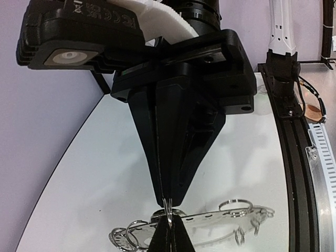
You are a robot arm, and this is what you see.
Relative to the camera, pixel <210, 14> sits at a depth of one hundred twenty-five millimetres.
Between pixel <42, 170> and pixel <169, 177>, the lens is nearest to pixel <169, 177>.
The range from the camera to pixel <156, 24> is eighty-eight millimetres.
Going straight from pixel <72, 164> to pixel <42, 170> covers one hundred forty-one millimetres.
The camera is separated from pixel <72, 164> by five hundred fifty-one millimetres.
Measured from the camera, the farther of pixel <284, 113> and pixel <107, 235> is pixel <284, 113>.
